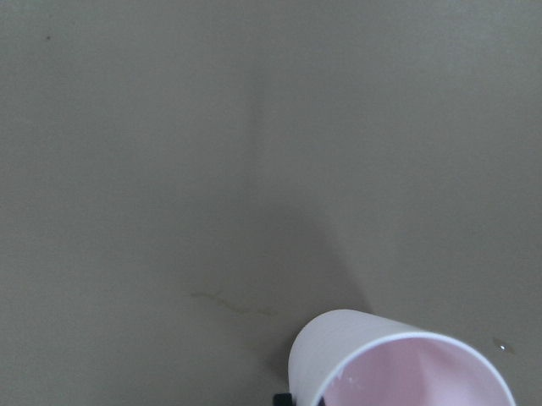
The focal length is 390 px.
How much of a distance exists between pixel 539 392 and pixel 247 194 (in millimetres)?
261

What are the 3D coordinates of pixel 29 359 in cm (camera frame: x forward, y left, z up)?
(26.1, 16.2, -10.3)

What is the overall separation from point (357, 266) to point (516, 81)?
18.1 cm

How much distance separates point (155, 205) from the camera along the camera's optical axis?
0.27 metres

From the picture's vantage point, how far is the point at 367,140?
0.28 meters

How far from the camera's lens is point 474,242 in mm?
284

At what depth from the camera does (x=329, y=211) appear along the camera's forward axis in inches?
10.83

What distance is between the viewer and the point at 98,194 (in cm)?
26.4

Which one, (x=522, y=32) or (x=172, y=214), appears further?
(x=522, y=32)

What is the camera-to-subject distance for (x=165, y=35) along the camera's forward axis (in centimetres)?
26.8

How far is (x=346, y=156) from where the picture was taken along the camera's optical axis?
277mm

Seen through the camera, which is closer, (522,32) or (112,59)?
(112,59)

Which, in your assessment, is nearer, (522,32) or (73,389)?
(73,389)

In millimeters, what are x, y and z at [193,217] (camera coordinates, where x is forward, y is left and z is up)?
(268, 53, -8)

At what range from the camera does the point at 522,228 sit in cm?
28.7

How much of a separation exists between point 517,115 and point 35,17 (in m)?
0.34

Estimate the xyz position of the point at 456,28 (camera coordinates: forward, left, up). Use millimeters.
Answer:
(286, -135, 129)

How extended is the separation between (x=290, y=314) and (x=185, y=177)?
11.9cm

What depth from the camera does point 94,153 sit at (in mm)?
264

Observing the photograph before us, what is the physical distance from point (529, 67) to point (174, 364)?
13.17 inches

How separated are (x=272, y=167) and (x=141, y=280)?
0.385 feet
